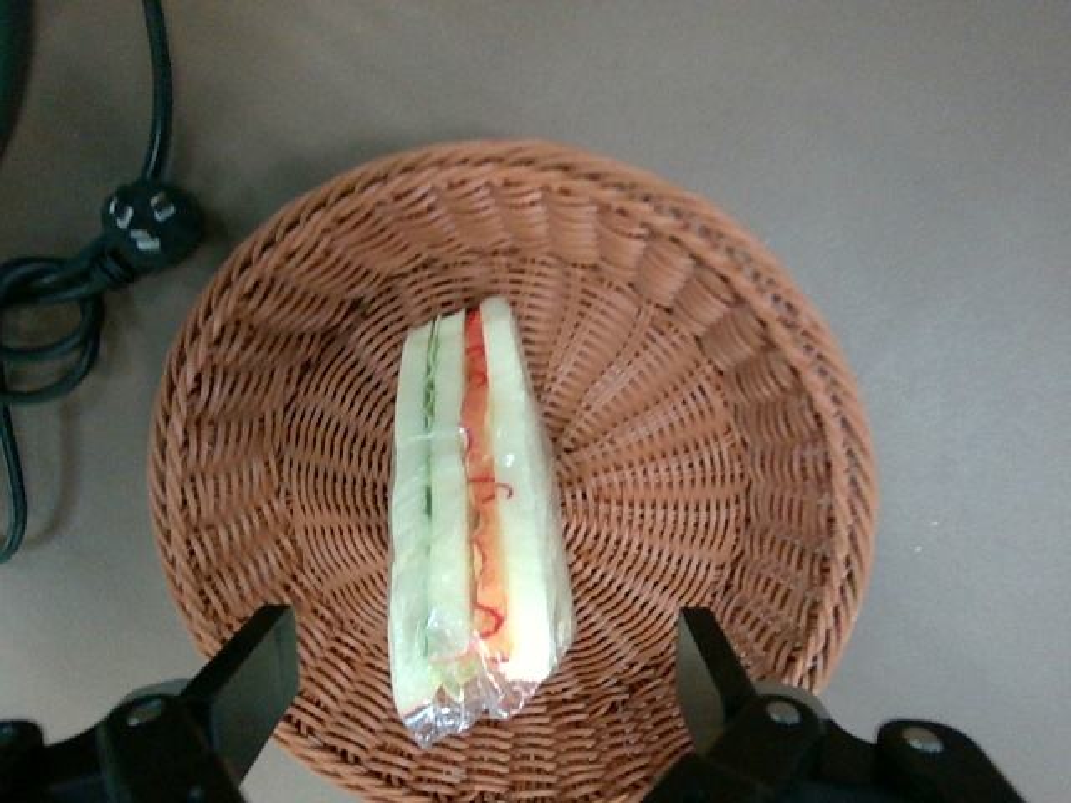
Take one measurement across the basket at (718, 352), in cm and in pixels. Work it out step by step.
Physical span ≈ 28.8 cm
Edges: (149, 471), (874, 471)
Span in pixels = 874 - 149 = 725 px
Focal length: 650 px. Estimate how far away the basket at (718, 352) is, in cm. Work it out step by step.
Depth = focal length × physical span / span in pixels = 650 × 28.8 / 725 = 25.8 cm
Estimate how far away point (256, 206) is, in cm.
29.7
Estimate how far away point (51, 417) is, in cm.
33.0
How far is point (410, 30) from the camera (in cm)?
27.6
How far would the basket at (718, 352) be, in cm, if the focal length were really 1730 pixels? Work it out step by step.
Depth = focal length × physical span / span in pixels = 1730 × 28.8 / 725 = 68.7 cm
